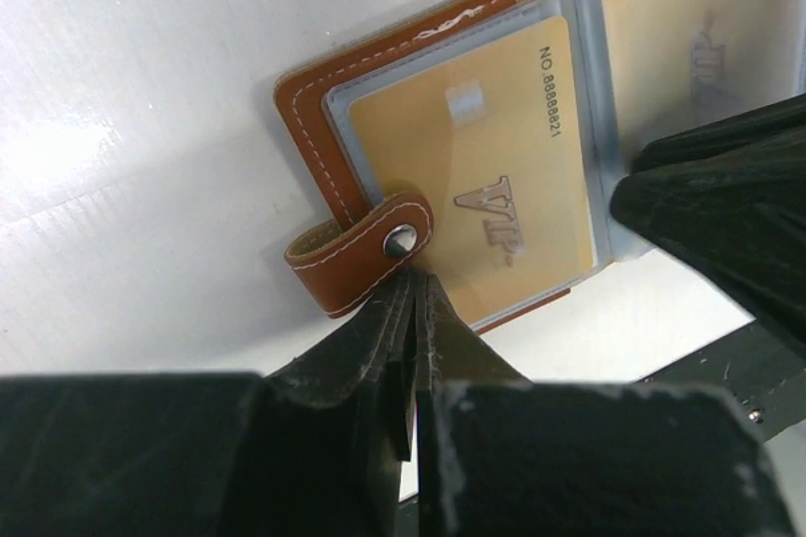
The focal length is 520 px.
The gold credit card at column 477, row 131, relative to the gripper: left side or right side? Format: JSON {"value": "right"}
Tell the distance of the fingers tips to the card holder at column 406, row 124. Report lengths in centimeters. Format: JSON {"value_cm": 5.0}
